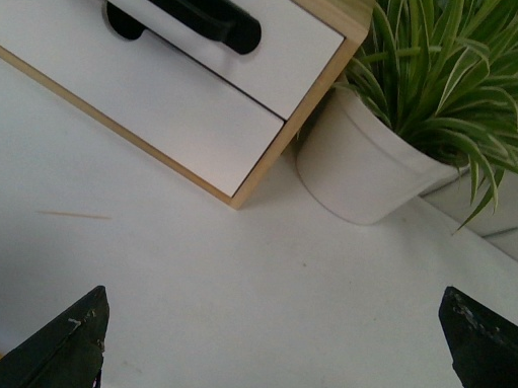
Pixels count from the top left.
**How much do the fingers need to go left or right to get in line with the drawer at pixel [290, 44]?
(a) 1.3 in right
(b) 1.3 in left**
a

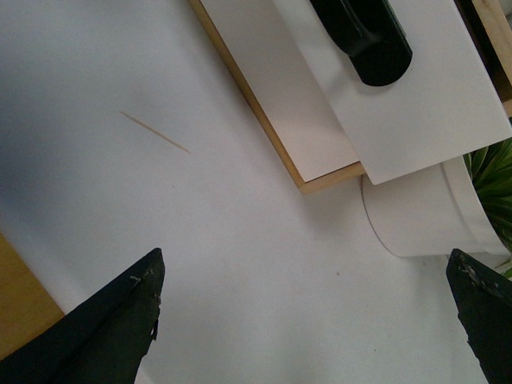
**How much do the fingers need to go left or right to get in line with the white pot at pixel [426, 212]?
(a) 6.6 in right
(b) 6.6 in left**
a

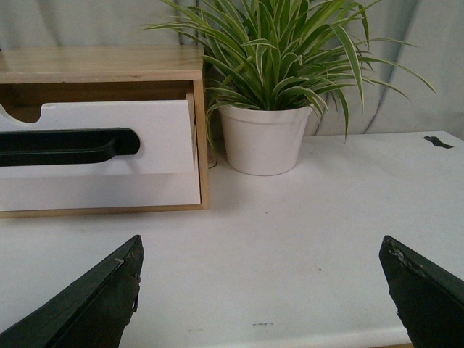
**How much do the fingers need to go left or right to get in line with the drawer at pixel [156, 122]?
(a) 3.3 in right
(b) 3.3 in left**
b

